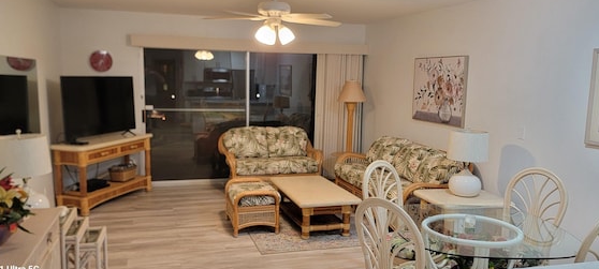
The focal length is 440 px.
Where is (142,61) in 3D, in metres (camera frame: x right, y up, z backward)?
(-2.13, 0.99, -5.86)

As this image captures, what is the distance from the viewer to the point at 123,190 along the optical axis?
5.37 meters

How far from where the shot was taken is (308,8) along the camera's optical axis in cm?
498

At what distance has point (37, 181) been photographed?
13.8 feet

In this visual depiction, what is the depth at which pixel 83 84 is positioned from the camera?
4918mm

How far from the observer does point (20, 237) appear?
6.68ft

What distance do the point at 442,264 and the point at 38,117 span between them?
12.4ft

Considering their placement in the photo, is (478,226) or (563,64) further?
(563,64)

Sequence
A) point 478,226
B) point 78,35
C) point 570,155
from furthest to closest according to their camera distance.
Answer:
point 78,35
point 570,155
point 478,226

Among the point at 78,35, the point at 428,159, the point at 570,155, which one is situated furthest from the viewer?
the point at 78,35

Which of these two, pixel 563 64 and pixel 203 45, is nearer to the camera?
pixel 563 64

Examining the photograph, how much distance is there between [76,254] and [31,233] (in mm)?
672

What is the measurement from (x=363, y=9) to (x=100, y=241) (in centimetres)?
375

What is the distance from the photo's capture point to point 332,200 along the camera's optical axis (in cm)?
417

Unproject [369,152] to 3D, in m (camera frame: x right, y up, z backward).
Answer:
(0.92, -0.24, -5.77)

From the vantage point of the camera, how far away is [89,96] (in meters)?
5.00

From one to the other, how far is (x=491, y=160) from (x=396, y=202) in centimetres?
142

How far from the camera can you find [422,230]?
2.49 m

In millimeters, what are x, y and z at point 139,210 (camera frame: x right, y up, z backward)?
(-1843, -875, -4945)

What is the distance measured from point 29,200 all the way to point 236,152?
318 cm

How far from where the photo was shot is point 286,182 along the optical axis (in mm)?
4801

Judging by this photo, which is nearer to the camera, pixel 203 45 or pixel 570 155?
pixel 570 155

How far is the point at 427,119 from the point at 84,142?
3986 millimetres
